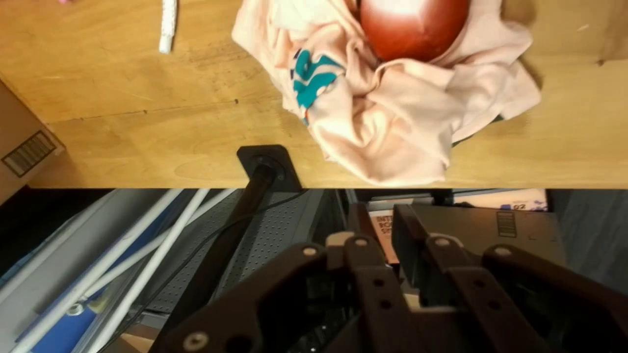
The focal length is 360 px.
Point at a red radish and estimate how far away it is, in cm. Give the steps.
Location: (417, 29)
Opposite edges: (363, 30), (461, 30)
Size in the image = 461 - 363 = 98 px
Physical size: about 7.2 cm
Depth = focal length * physical size / size in the image = 360 * 7.2 / 98 = 26.4 cm
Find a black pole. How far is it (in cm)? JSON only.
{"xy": [267, 168], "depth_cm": 48.9}
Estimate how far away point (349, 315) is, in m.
0.10
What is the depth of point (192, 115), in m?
0.48
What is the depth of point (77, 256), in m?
1.25
